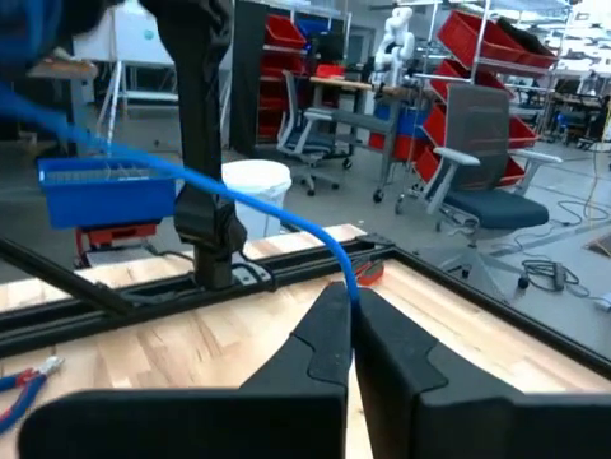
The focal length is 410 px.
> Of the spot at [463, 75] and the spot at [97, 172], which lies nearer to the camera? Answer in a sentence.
Between the spot at [463, 75] and the spot at [97, 172], the one closer to the camera is the spot at [97, 172].
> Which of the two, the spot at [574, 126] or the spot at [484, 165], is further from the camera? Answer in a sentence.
Checking the spot at [574, 126] against the spot at [484, 165], the farther from the camera turns out to be the spot at [574, 126].
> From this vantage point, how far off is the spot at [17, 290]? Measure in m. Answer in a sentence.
The estimated depth of the spot at [17, 290] from the camera is 0.59 meters.
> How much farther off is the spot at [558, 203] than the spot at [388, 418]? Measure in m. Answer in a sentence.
The offset in depth of the spot at [558, 203] relative to the spot at [388, 418] is 3.87 meters.
